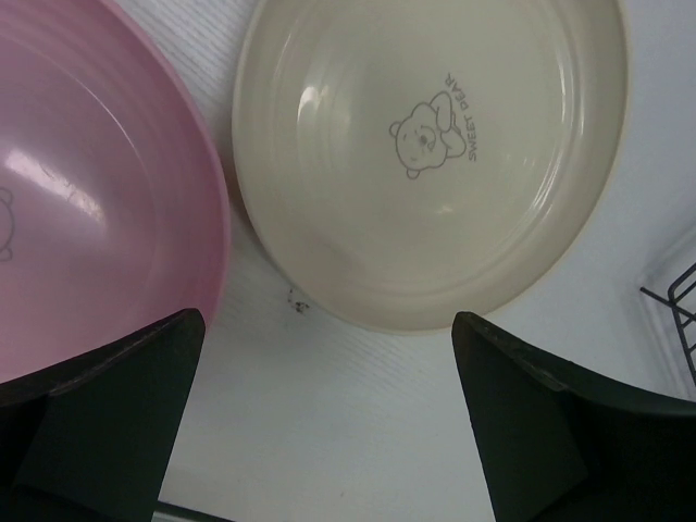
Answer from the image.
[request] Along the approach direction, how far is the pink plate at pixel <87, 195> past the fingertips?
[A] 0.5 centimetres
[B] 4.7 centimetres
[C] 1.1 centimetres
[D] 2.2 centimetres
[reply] B
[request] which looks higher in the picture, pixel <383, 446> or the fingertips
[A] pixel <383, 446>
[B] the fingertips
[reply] B
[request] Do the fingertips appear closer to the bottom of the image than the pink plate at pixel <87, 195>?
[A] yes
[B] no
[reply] A
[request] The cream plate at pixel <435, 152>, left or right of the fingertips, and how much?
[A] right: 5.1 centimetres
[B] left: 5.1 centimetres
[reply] A
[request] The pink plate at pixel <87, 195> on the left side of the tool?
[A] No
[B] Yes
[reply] B
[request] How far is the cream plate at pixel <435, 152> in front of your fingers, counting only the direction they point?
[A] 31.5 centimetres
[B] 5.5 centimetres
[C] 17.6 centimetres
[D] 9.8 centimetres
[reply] D
